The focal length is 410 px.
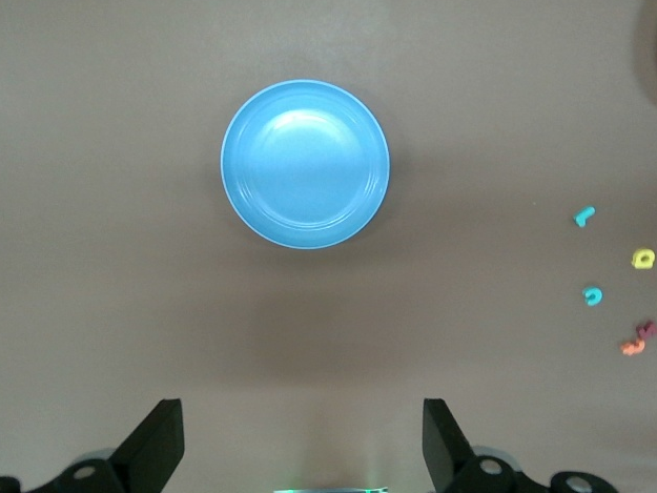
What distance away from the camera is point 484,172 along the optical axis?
19.96 inches

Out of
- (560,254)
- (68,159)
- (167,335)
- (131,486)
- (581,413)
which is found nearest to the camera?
(131,486)

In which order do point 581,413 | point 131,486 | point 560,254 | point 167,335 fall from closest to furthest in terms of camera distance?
1. point 131,486
2. point 560,254
3. point 167,335
4. point 581,413

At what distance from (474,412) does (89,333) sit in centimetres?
59.0

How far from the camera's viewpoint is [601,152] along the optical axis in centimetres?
49.9

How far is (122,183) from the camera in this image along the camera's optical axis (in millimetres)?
509

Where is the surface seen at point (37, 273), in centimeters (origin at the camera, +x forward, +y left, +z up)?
(54.9, 39.5, -3.7)

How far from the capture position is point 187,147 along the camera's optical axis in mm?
494

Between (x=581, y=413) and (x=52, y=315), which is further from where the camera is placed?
(x=581, y=413)

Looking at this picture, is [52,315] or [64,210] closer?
[64,210]

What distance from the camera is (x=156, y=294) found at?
560 mm

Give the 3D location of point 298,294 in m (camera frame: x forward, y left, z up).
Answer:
(0.561, 0.042, -0.067)

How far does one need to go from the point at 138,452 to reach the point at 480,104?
19.30 inches

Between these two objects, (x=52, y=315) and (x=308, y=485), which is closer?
(x=52, y=315)

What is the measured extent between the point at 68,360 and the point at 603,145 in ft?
2.574

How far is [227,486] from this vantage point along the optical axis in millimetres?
682

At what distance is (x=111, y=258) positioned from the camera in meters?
0.542

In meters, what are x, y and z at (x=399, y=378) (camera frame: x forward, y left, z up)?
(0.608, -0.108, -0.200)

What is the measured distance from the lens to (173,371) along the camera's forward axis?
60.2 cm

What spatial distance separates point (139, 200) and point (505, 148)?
1.509 feet

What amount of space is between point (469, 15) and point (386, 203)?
0.747ft

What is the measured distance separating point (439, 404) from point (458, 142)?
406 millimetres

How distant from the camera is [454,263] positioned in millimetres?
547
